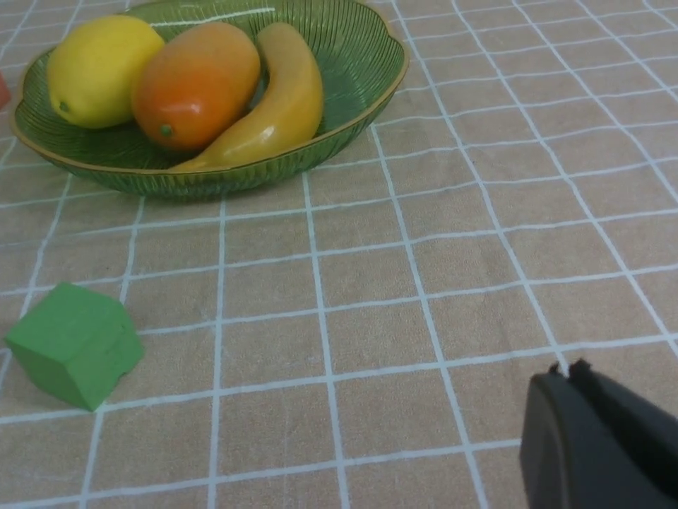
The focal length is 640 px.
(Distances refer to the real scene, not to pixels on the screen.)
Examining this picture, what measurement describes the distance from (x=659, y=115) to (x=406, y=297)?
0.22 m

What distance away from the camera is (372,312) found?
29.7cm

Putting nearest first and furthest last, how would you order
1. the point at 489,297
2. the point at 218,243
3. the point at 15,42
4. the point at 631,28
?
the point at 489,297 → the point at 218,243 → the point at 631,28 → the point at 15,42

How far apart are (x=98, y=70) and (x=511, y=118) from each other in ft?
0.84

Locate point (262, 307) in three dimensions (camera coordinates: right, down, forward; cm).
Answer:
(-3.7, 2.5, 30.5)

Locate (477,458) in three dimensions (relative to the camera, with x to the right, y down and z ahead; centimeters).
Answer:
(5.1, 7.6, 24.0)

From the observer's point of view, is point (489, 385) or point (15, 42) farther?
point (15, 42)

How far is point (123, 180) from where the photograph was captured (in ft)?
1.10

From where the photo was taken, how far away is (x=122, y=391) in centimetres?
27.3

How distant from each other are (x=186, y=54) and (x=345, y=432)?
24.0 cm

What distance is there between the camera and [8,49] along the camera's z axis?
1.814 ft

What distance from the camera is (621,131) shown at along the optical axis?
0.39 metres

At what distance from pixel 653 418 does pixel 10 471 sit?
0.789 ft

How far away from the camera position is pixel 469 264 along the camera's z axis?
316mm

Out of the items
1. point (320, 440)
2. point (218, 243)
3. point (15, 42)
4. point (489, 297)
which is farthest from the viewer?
point (15, 42)

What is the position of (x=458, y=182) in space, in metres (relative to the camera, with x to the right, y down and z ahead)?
(0.068, -0.041, 0.366)

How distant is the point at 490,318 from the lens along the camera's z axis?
0.29m

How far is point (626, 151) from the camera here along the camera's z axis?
1.237ft

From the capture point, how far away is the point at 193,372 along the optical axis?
27.8cm

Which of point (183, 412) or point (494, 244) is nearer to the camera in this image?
point (183, 412)

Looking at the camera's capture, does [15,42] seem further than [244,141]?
Yes

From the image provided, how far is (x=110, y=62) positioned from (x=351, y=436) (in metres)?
0.27

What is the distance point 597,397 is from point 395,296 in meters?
0.20
